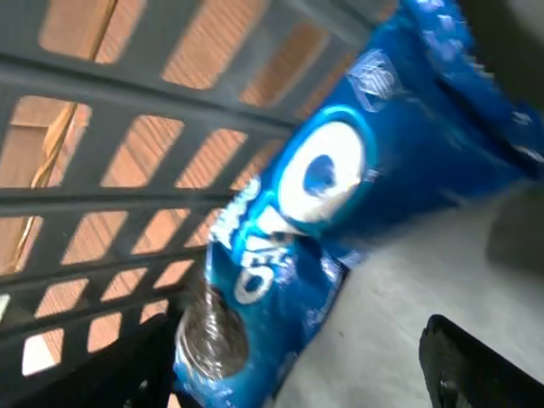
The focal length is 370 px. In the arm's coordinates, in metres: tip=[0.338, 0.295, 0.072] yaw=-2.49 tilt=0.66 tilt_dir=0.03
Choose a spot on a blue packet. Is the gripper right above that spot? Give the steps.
Blue packet: pixel (417, 141)
Where the gripper would land: (359, 287)
Error right in the image ≈ 0.028 m
Error up in the image ≈ 0.049 m
Image right, in the arm's axes = (cos(yaw), sin(yaw)) = (cos(-2.49), sin(-2.49)) = (-0.795, -0.606)
Image up, in the arm's axes = (-sin(yaw), cos(yaw)) = (0.606, -0.795)
Move = error right · image right + error up · image up = 0.028 · (-0.795, -0.606) + 0.049 · (0.606, -0.795) = (0.007, -0.056) m
Target = tip + move = (0.338, 0.295) + (0.007, -0.056) = (0.345, 0.239) m
Length of the move = √(0.007² + (-0.056)²) = 0.056 m
Lined up (within 0.02 m)? 0.056 ≥ 0.02, so no
